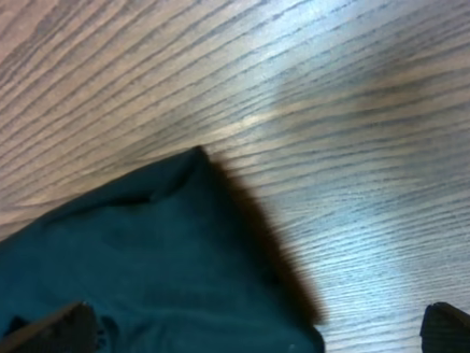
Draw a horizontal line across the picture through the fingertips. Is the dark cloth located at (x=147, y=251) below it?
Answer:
No
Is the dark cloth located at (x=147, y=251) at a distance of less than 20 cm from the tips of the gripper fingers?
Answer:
Yes
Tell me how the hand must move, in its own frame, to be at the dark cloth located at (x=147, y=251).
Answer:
7.4 cm left, 6.1 cm down and 12.3 cm forward
